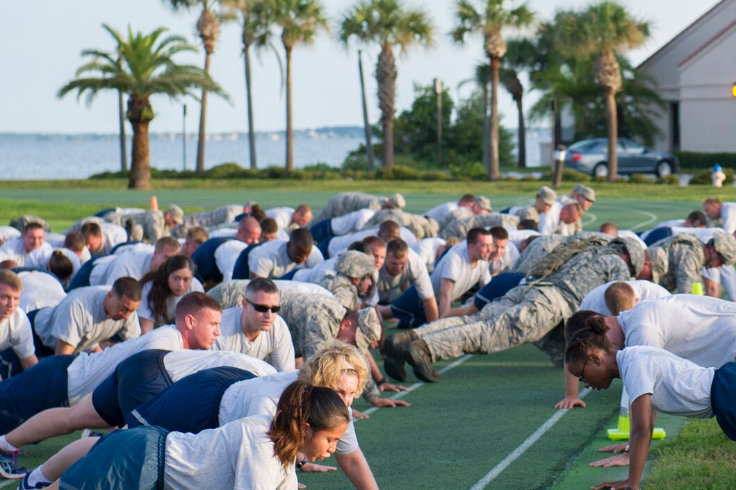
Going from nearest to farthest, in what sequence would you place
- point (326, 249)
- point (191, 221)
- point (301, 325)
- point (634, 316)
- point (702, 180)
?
point (634, 316) → point (301, 325) → point (326, 249) → point (191, 221) → point (702, 180)

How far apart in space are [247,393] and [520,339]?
5443 mm

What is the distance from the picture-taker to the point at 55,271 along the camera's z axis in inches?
522

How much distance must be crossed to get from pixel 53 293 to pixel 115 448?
5.78 meters

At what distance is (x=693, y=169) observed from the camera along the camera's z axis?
53679 mm

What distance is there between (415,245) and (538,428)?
530cm

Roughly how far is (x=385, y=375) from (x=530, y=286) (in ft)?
5.23

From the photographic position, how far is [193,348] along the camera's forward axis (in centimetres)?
848

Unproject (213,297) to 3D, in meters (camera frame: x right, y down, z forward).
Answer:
(-1.23, 0.41, 10.55)

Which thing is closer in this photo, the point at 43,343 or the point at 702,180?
the point at 43,343

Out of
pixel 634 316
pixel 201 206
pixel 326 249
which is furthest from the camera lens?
pixel 201 206

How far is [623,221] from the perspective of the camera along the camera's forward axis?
28.7 m

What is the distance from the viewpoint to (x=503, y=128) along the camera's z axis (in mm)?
69255

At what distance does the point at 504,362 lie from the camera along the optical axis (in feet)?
43.6

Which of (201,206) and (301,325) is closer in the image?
(301,325)

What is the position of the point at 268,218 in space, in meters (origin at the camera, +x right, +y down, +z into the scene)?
(-1.21, -0.33, 16.07)

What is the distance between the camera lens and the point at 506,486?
8528 millimetres

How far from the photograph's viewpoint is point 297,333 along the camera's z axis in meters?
10.6

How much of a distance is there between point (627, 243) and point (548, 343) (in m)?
1.33

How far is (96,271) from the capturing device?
1335 centimetres

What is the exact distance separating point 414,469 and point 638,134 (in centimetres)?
4991

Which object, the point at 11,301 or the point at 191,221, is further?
the point at 191,221

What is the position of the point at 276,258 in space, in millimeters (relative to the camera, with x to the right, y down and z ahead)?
(-958, 139, 13840)
